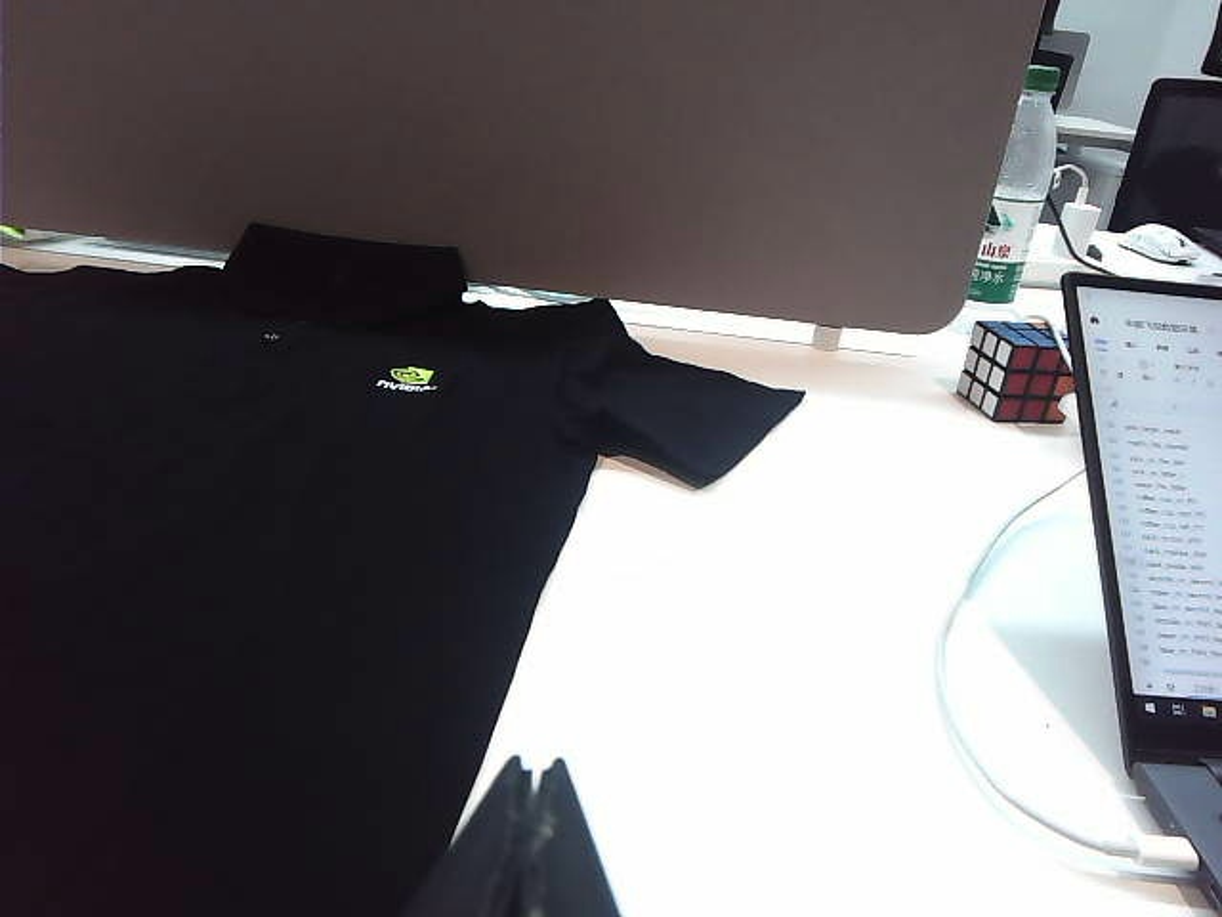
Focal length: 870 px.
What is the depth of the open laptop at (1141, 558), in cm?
37.0
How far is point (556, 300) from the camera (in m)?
0.771
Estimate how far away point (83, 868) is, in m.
0.255
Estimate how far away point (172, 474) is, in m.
0.452
